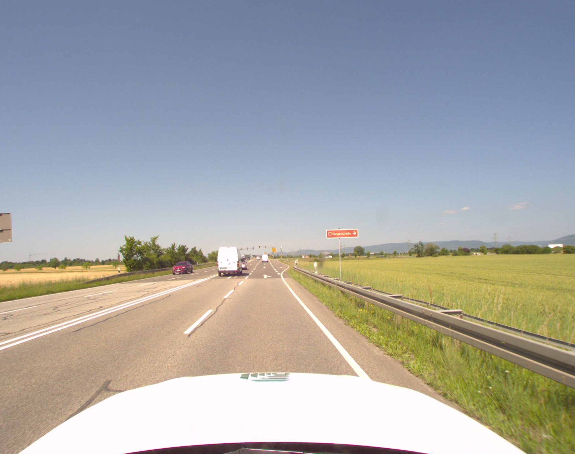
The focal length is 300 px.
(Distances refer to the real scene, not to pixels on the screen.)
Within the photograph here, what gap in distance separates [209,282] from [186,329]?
13.7 m

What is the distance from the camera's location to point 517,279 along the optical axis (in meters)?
25.5

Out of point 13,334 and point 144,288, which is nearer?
point 13,334

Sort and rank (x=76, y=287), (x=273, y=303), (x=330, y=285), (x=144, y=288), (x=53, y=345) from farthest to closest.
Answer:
(x=76, y=287) → (x=144, y=288) → (x=330, y=285) → (x=273, y=303) → (x=53, y=345)

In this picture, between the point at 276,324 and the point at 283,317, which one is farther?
the point at 283,317

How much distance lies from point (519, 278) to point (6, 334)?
105 feet

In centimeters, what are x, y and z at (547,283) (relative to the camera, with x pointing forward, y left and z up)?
(2154, -1720, -385)

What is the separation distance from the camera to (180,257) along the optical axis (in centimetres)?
6440

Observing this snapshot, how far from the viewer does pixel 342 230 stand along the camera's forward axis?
14622 millimetres

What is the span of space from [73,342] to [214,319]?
320cm

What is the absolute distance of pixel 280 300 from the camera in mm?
11341

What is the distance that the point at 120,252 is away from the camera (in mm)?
39452

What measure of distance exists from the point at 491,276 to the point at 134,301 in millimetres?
29370

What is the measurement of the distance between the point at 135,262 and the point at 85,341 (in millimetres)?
39128

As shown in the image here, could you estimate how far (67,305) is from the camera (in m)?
10.3

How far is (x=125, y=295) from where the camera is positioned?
1311cm

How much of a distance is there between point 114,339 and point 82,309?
192 inches

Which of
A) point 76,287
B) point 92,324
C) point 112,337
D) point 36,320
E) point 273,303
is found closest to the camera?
point 112,337

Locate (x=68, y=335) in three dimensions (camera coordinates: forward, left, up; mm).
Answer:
(5666, 4509, -2199)

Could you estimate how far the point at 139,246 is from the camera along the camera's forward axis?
133 feet

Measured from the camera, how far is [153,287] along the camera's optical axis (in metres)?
17.7

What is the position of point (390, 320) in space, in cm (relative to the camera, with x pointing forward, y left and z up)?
(648, -216, -198)

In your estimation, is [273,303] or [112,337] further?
[273,303]
